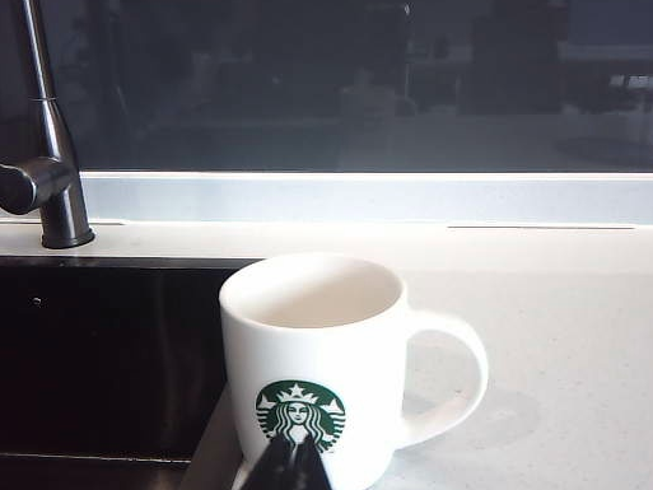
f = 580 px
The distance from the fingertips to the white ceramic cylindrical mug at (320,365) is 134mm.
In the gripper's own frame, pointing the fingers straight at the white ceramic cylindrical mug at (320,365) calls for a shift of 6mm left and 82mm down.
